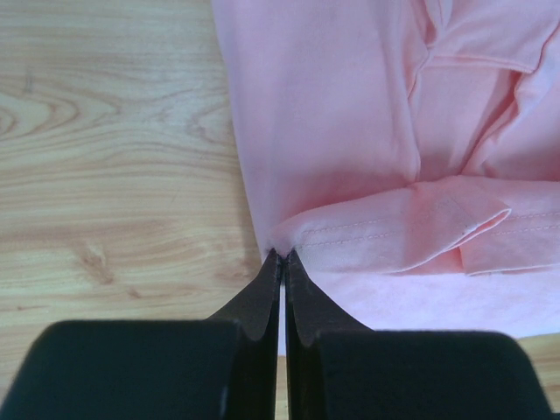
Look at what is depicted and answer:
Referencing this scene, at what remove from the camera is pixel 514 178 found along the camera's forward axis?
7.35 inches

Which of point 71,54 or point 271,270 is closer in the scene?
point 271,270

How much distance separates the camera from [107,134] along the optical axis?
0.162 metres

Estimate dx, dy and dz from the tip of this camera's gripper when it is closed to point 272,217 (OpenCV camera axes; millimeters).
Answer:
(-6, -18, 36)

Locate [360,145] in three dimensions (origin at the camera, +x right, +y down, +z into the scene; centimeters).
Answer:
(3.7, -3.3, 16.8)

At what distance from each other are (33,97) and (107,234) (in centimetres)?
7.9

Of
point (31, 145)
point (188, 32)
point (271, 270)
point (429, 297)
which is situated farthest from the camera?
point (429, 297)

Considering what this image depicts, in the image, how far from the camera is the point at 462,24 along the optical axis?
142mm

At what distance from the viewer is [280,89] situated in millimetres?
151

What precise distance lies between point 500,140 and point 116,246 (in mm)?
220

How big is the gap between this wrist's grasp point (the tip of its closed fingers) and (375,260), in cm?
4.2

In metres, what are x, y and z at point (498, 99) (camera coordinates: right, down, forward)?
(0.103, -0.055, 0.163)

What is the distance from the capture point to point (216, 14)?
0.135m

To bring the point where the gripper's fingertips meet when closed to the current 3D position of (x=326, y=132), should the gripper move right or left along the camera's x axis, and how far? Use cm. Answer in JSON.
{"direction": "right", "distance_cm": 2.1}

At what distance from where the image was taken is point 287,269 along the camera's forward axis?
0.119 metres

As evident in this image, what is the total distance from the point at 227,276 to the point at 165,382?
0.198 m

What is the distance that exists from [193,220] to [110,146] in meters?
0.058

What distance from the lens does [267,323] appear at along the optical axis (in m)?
0.074

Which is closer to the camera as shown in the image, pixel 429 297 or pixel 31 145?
pixel 31 145

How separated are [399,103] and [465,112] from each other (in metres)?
0.037

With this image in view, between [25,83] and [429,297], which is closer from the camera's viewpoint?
[25,83]

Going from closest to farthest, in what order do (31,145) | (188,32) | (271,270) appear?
(271,270), (188,32), (31,145)

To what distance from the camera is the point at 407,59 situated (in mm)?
146

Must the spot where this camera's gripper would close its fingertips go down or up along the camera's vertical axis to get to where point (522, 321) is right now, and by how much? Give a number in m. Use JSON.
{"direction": "down", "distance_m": 0.053}

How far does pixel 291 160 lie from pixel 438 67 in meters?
0.079

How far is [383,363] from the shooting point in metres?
0.031

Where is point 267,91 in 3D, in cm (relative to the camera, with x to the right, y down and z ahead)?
(-0.8, -5.4, 15.1)
